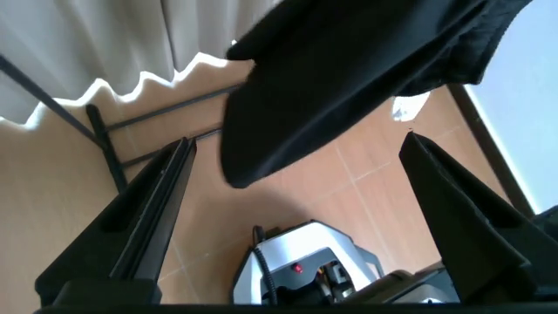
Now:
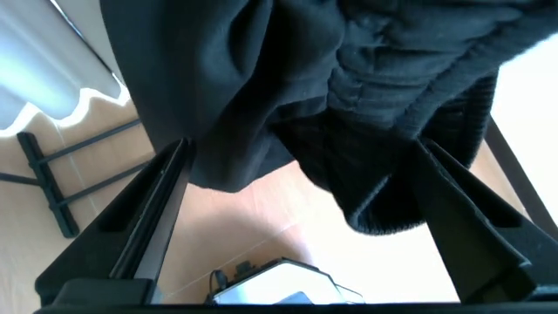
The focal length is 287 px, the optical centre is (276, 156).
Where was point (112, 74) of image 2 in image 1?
[171, 60]
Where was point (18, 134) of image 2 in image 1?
[87, 106]
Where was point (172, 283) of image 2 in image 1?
[209, 244]
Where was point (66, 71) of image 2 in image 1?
[138, 53]
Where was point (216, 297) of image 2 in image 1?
[259, 246]
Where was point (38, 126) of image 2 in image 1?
[102, 99]
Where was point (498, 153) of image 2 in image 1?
[489, 155]
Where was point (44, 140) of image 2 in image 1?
[106, 113]
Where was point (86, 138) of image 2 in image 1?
[142, 114]
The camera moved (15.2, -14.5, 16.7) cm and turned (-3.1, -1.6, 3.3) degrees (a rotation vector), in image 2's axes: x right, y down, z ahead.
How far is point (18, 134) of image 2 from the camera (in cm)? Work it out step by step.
Same point in image 1: (87, 106)
Lens distortion: small
Without the rotation = (87, 106) rotated by (3.1, 1.6, -3.3) degrees = (94, 102)
Shift in x = 94 - 18 = 76 px
Pixels from centre = 94 - 276 = -182 px
Depth = (focal length * move right - pixels from centre * move ahead) / shift = (287 * 15.2 - (-182) * 16.7) / 76 = (4362.4 - (-3039.4)) / 76 = 7401.8 / 76 = 97.4 cm
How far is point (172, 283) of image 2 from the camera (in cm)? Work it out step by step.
Same point in image 1: (209, 244)
Lens distortion: small
Without the rotation = (209, 244) rotated by (3.1, 1.6, -3.3) degrees = (223, 230)
Shift in y = 230 - 283 = -53 px
Pixels from centre = 230 - 156 = 74 px
Depth = (focal length * move down - pixels from centre * move ahead) / shift = (287 * (-14.5) - 74 * 16.7) / (-53) = (-4161.5 - 1235.8) / (-53) = -5397.3 / (-53) = 101.8 cm
